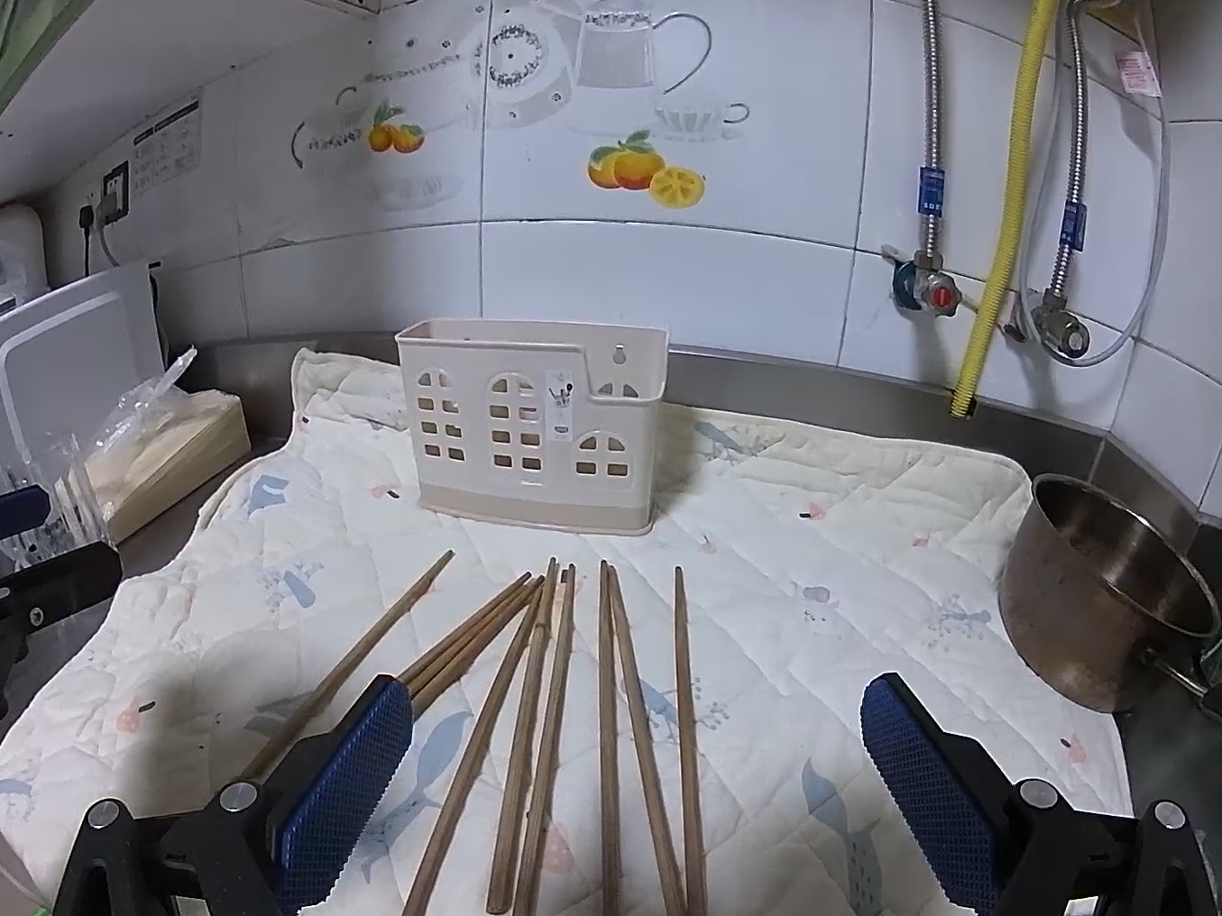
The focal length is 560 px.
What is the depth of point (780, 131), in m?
0.36
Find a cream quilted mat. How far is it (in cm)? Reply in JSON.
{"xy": [814, 633], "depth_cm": 33.1}
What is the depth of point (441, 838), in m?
0.20
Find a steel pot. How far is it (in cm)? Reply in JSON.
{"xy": [1103, 588], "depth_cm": 23.6}
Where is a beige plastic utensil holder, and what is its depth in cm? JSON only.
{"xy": [535, 425], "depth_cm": 37.4}
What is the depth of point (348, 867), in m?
0.18
